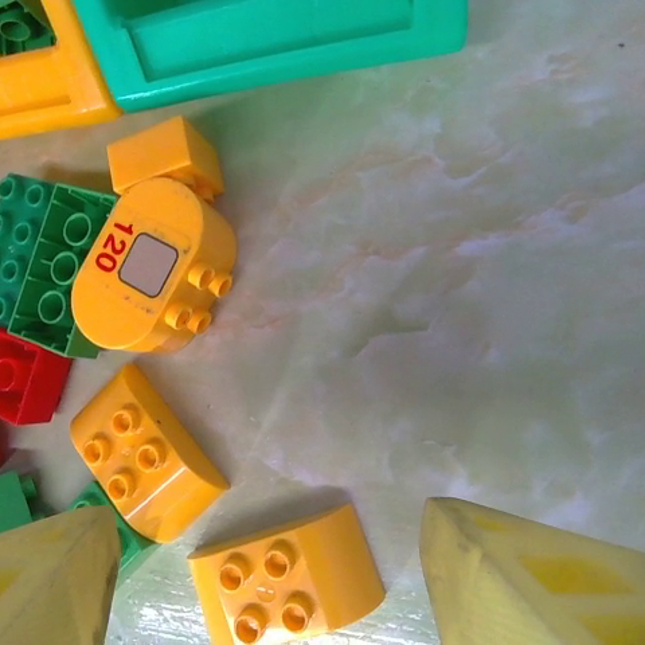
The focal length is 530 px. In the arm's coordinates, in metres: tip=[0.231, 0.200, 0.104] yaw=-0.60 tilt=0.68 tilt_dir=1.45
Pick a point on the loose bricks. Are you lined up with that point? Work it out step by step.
Loose bricks: pixel (40, 262)
Spot straight below the gripper: (363, 468)
Error right in the image ≈ -0.121 m
Error up in the image ≈ 0.081 m
Image right, in the arm's axes = (cos(yaw), sin(yaw)) = (cos(-0.60), sin(-0.60)) = (0.825, -0.565)
Image up, in the arm's axes = (-sin(yaw), cos(yaw)) = (0.565, 0.825)
Move = error right * image right + error up * image up = -0.121 * (0.825, -0.565) + 0.081 * (0.565, 0.825) = (-0.054, 0.135) m
Target = tip + move = (0.231, 0.200) + (-0.054, 0.135) = (0.177, 0.335) m
Length of the move = sqrt((-0.054)^2 + 0.135^2) = 0.145 m
Lined up (within 0.02 m)? 0.145 >= 0.02, so no
